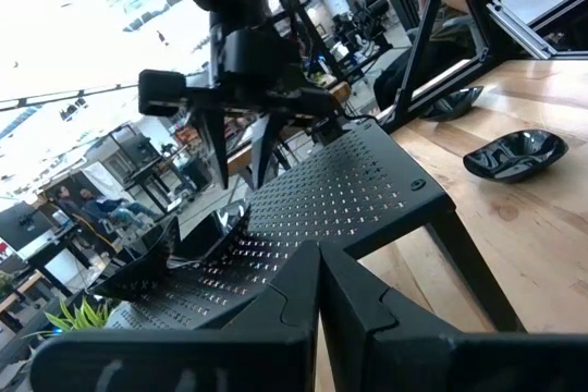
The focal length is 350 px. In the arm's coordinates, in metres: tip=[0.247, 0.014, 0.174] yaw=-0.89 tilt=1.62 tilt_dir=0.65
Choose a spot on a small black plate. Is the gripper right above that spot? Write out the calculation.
Small black plate: at (526, 150)
Spot straight below the gripper: below the picture
Offset right in the picture: about 0.190 m
Offset up in the picture: about 0.272 m
Picture right, in the arm's axes = (cos(yaw), sin(yaw)) = (cos(-0.89), sin(-0.89)) = (0.629, -0.777)
Picture up, in the arm's axes = (-sin(yaw), cos(yaw)) = (0.777, 0.629)
Move = offset right * picture right + offset up * picture up = 0.190 * (0.629, -0.777) + 0.272 * (0.777, 0.629) = (0.331, 0.023) m
Goal = tip + move = (0.247, 0.014) + (0.331, 0.023) = (0.578, 0.037) m
Distance to move = sqrt(0.331^2 + 0.023^2) = 0.332 m
Lined up (within 0.02 m)? 0.332 >= 0.02, so no
